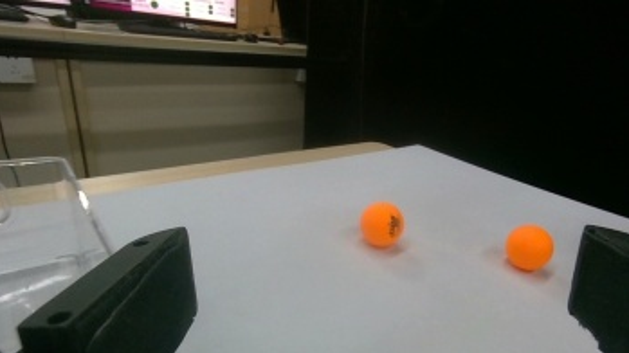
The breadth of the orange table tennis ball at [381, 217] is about 36 mm.
